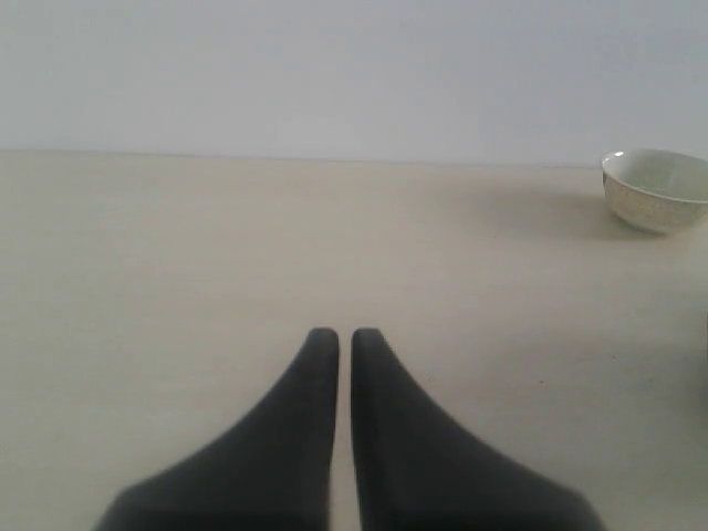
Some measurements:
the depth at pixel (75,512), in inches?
11.6 inches
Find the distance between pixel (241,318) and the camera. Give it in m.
0.433 metres
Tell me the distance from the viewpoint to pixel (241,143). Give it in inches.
27.1 inches
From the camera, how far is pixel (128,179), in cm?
64.2 centimetres
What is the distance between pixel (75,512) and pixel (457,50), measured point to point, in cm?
55.1 centimetres
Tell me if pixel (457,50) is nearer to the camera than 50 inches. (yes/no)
yes
